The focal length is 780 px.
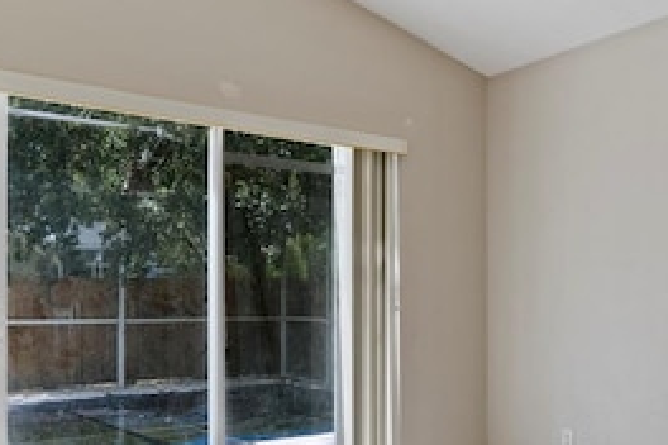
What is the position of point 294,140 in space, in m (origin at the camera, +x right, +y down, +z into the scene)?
(-0.17, -0.40, 4.12)

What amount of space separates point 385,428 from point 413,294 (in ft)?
2.46

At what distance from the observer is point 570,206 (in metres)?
4.02

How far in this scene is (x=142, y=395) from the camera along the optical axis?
3.80m

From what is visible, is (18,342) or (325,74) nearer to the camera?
(18,342)

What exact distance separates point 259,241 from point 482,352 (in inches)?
58.0

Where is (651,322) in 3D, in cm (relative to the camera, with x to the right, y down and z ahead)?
(151, 47, 349)

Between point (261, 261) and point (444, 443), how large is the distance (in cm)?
146

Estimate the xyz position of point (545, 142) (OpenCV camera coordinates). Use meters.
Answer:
(1.16, -0.44, 4.20)

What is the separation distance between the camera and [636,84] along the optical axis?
3.66m

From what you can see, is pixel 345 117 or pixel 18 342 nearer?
pixel 18 342

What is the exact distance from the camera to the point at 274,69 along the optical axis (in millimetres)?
4030

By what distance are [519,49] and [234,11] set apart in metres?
1.45

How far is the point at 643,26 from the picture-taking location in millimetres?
3640

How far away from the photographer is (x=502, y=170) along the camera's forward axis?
4.51m

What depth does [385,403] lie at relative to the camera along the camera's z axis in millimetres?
4208

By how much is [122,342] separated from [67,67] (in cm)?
117

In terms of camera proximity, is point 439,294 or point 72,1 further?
point 439,294

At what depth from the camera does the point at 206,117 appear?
3.83 metres

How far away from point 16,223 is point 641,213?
2.72 metres

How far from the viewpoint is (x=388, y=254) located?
430 cm
